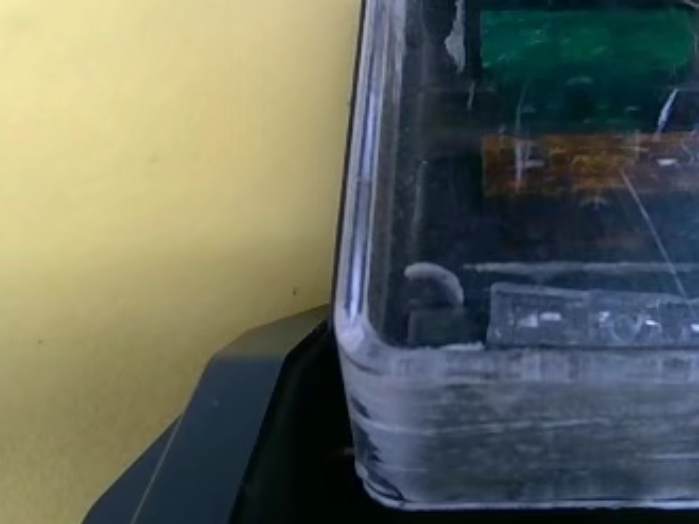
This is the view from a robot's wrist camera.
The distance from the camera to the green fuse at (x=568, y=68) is 0.075 metres.
